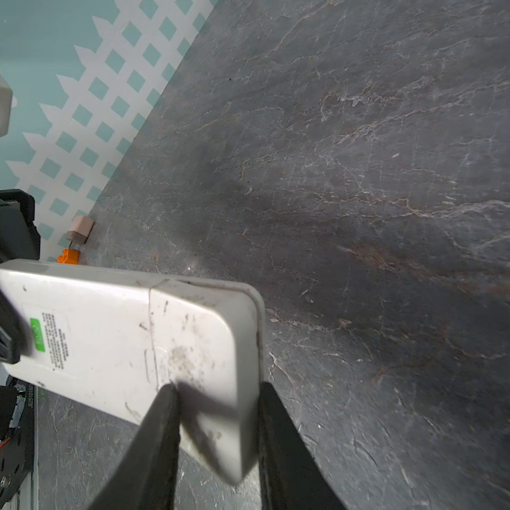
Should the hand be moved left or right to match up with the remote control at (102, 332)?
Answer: left
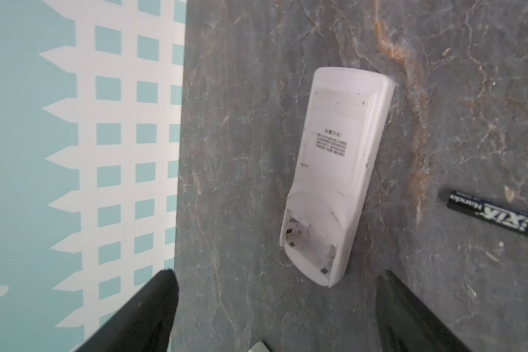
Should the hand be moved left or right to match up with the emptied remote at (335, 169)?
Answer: right
